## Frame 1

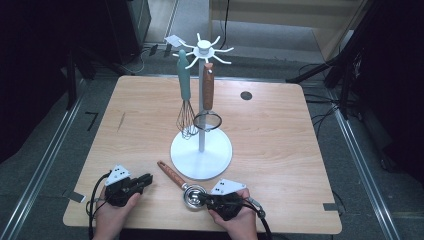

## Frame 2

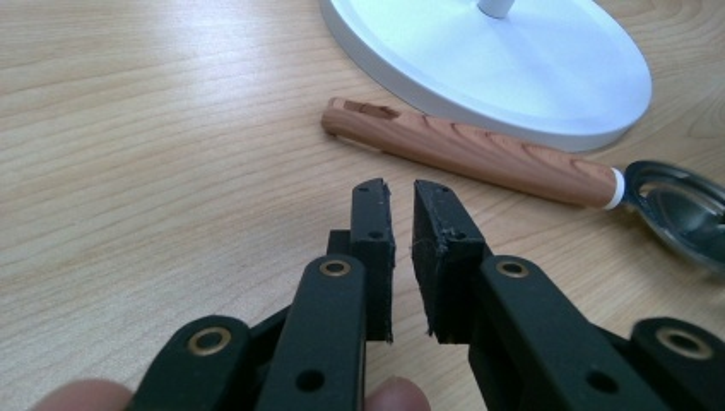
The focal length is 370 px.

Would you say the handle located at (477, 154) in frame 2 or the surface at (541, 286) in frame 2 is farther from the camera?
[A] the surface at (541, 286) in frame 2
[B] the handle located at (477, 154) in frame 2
B

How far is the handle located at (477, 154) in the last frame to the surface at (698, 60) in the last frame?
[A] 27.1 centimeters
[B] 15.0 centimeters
A

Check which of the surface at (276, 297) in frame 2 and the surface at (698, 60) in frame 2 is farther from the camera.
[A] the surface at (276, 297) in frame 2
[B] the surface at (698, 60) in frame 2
B

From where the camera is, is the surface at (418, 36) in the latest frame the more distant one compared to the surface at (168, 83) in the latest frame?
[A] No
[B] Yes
B

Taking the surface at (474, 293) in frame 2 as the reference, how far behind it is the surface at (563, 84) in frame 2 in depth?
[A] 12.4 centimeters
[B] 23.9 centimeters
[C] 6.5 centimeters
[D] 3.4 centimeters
A

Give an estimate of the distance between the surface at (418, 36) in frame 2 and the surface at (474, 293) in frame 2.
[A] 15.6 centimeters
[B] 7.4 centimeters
A

